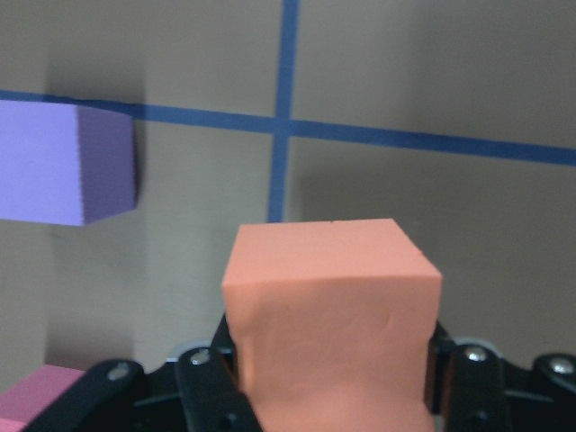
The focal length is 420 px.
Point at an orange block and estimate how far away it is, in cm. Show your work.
Pixel: (330, 301)
Endpoints: (229, 325), (434, 325)
Size in the image = 434 - 229 = 205 px
Physical size: about 6.0 cm
Depth = focal length * physical size / size in the image = 420 * 6.0 / 205 = 12.3 cm
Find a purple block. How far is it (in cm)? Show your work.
Pixel: (67, 155)
Endpoints: (67, 104), (67, 224)
Size in the image = 224 - 104 = 120 px
Physical size: about 6.1 cm
Depth = focal length * physical size / size in the image = 420 * 6.1 / 120 = 21.4 cm
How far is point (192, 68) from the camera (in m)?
0.26
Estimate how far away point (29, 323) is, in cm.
28.9
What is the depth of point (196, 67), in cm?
25.7
